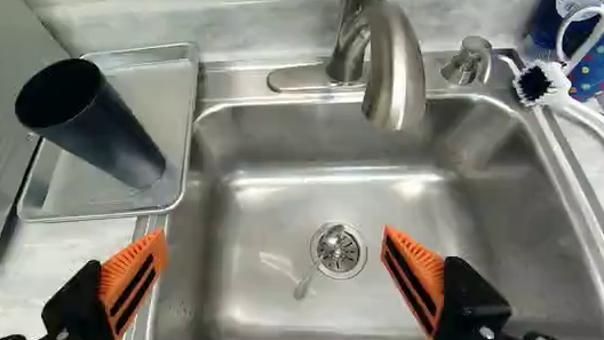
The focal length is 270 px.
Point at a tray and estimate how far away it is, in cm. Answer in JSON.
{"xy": [155, 79], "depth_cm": 50.1}
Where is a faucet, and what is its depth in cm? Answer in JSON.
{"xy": [394, 102], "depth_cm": 21.7}
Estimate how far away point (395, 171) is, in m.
0.608
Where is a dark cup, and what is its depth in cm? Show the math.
Location: (69, 103)
Edges: (77, 156), (115, 89)
Span in the image = √((115 - 77)² + (156 - 89)²) = 77 px
Real span ≈ 8.2 cm
Distance = focal length × real span / span in the image = 270 × 8.2 / 77 = 28.8 cm
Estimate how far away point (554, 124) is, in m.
0.405
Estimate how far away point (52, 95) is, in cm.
29.2
